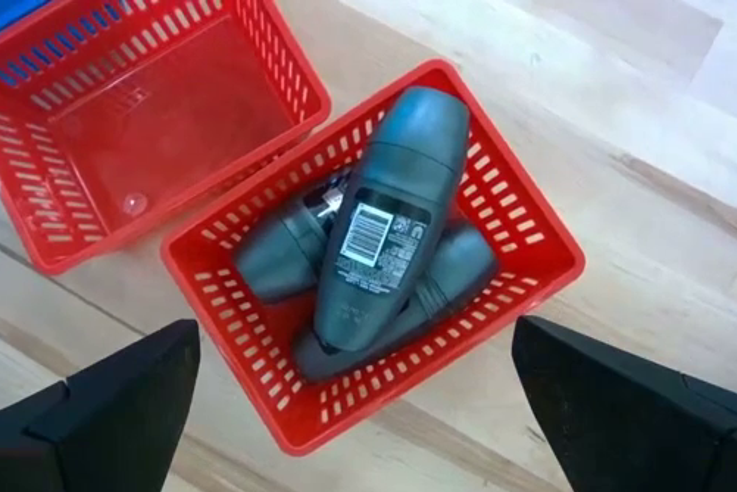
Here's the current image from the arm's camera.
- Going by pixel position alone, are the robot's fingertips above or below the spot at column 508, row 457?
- Above
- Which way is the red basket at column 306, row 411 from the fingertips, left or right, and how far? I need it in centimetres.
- Left: 1.8 centimetres
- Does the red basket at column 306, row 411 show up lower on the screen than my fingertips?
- Yes
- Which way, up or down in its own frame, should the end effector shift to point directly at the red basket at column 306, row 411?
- Down
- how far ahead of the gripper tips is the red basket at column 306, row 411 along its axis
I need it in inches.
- 3.6 inches
